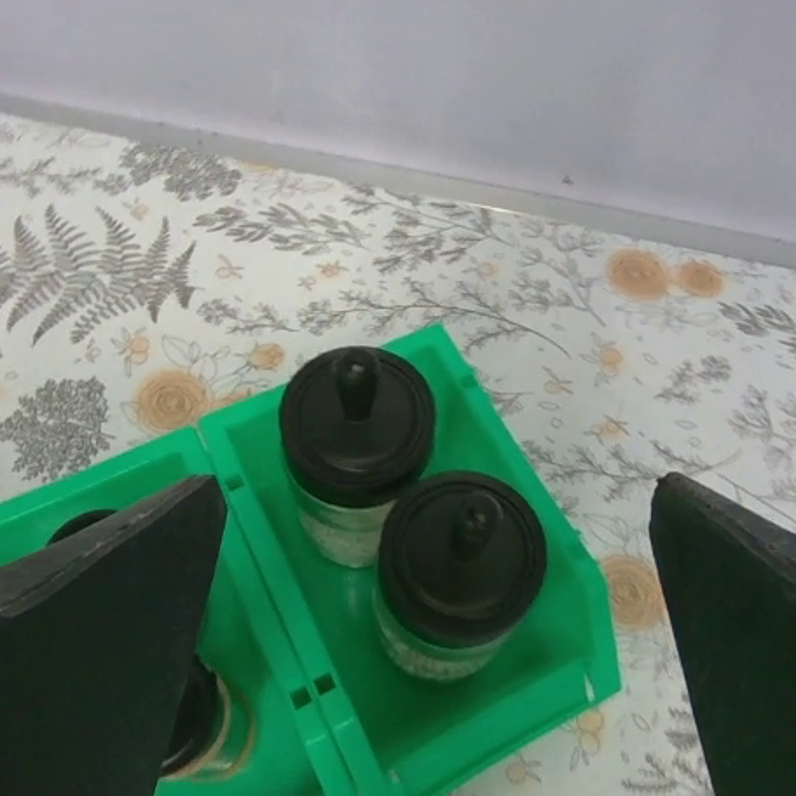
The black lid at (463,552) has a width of 60 mm.
